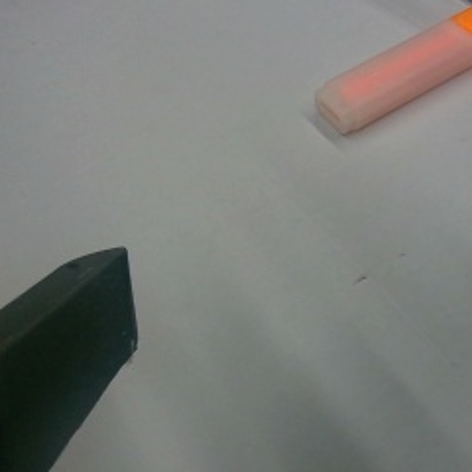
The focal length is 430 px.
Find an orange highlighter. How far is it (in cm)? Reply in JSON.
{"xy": [421, 63], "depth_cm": 19.4}
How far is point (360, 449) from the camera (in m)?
0.129
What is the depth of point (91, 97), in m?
0.218
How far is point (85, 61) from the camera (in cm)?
23.3
